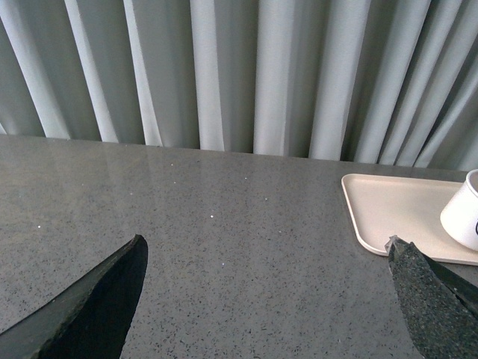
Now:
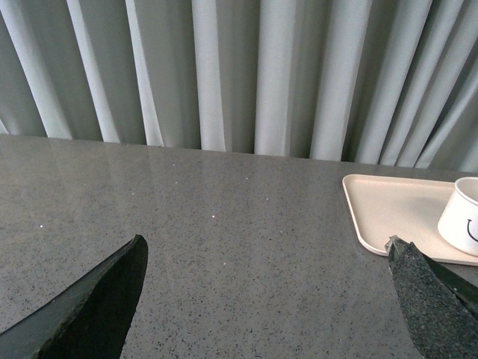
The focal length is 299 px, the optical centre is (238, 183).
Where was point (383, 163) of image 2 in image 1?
[382, 162]
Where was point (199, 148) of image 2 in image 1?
[197, 148]
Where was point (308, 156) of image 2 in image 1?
[306, 156]
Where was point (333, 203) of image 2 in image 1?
[332, 202]
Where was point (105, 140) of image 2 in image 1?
[104, 140]
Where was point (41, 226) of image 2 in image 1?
[39, 226]
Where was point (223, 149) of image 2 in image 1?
[222, 149]
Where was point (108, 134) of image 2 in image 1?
[107, 134]
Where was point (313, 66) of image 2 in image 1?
[312, 65]
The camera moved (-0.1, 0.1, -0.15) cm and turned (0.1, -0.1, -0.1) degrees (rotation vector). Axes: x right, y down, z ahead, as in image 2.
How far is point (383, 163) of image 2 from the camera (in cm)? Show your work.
In image 1: (382, 162)
Lens distortion: small
Corrected for the turn = (382, 162) rotated by (-0.1, 0.1, 0.1) degrees = (383, 163)
Shift in x = 383 - 383 = 0 px, too small to triangulate
Depth ~ 67.3 cm
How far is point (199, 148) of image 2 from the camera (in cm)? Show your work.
In image 1: (197, 148)
Lens distortion: small
Corrected for the turn = (197, 148) rotated by (-0.1, 0.1, 0.1) degrees = (198, 148)
Shift in x = 198 - 199 = -1 px, too small to triangulate
Depth ~ 74.8 cm
